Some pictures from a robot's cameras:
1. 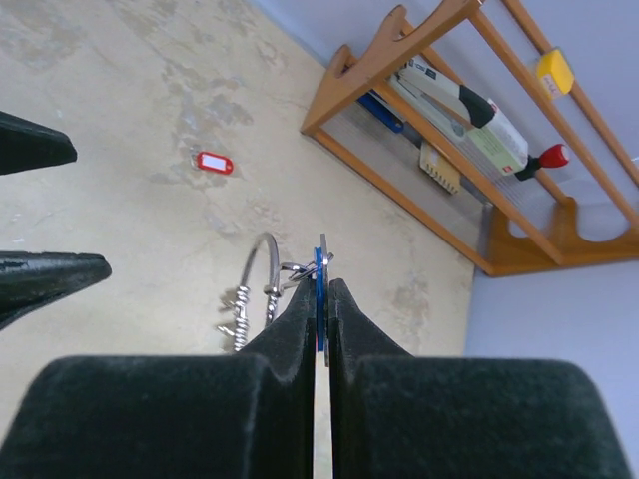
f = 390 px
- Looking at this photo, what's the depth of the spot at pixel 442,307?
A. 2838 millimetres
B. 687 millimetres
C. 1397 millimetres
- B.
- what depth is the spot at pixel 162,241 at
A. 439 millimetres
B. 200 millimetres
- A.
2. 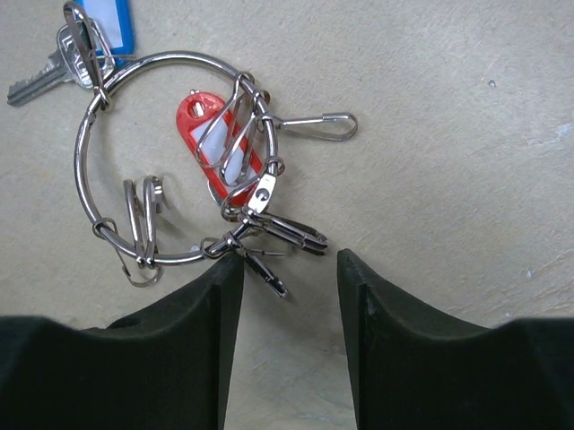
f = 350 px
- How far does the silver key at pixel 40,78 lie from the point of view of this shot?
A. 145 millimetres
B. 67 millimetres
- A.
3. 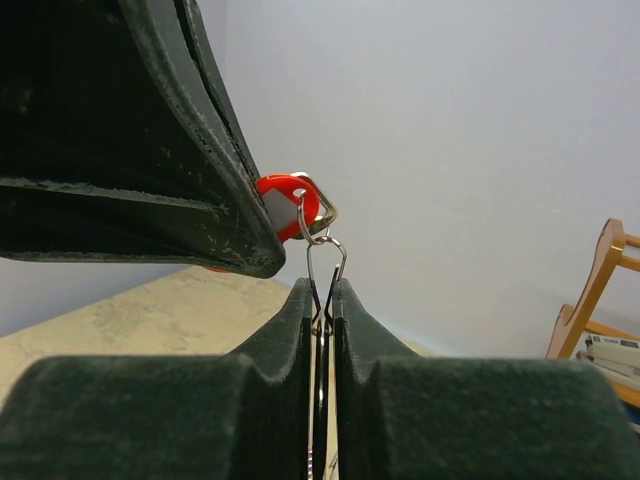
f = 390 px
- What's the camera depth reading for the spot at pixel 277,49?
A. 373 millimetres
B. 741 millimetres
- B.
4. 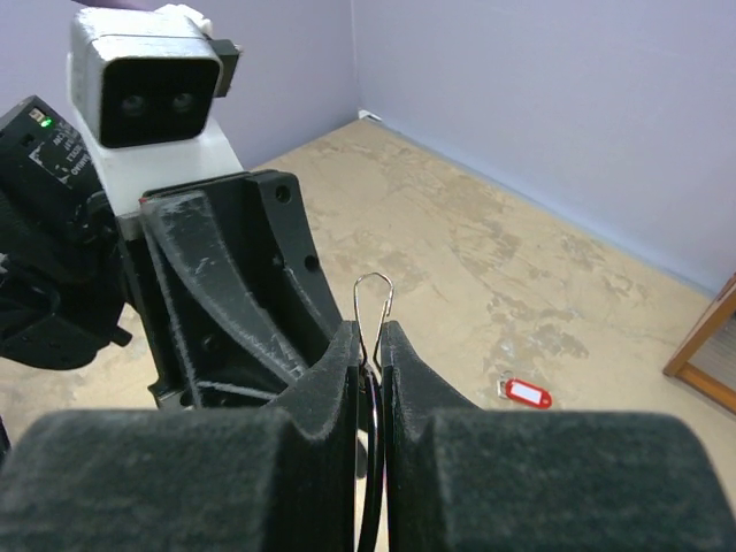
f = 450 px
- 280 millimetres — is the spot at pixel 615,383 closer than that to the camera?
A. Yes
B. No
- B.
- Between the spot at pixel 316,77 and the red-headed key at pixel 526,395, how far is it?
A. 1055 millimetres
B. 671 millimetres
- B.
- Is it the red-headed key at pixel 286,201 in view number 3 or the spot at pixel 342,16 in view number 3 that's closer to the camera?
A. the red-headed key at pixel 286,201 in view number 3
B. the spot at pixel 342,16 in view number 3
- A.
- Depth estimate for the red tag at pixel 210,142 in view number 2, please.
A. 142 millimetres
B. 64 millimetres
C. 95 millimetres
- A.
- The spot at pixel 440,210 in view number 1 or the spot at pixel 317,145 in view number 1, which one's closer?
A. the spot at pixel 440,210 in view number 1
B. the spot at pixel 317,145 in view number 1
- B.
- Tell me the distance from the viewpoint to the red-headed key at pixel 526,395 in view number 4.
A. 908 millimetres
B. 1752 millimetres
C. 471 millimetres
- C.
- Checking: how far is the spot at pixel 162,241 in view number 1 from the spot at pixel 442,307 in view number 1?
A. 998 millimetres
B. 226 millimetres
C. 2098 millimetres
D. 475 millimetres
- D.
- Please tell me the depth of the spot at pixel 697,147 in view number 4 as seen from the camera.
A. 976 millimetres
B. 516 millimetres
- B.
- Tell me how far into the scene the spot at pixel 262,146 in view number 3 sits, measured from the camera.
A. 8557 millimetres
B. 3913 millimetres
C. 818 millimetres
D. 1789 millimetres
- C.
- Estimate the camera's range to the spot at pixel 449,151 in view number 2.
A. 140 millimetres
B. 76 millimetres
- A.
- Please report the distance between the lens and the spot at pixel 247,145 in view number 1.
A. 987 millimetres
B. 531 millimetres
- B.
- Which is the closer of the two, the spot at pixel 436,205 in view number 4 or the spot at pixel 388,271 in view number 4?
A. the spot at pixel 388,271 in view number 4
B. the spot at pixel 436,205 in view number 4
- A.
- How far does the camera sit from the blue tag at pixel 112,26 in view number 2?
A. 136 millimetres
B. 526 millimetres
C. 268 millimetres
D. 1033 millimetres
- A.
